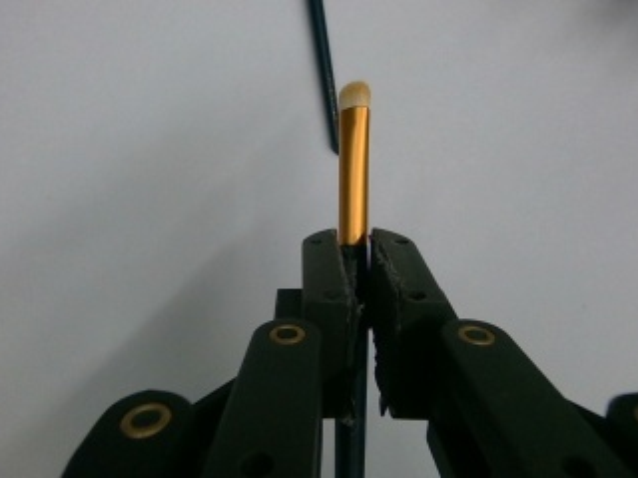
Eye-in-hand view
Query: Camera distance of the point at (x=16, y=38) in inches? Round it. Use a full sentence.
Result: In camera coordinates, the point at (x=16, y=38) has a depth of 7 inches.
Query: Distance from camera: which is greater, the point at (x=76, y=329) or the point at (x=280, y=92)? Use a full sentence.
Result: Between the point at (x=76, y=329) and the point at (x=280, y=92), the one lying at greater depth is the point at (x=280, y=92).
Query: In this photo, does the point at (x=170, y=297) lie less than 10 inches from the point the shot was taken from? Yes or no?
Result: Yes.
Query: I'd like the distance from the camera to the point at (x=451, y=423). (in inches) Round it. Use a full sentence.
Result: Relative to the camera, the point at (x=451, y=423) sits at a depth of 3 inches.
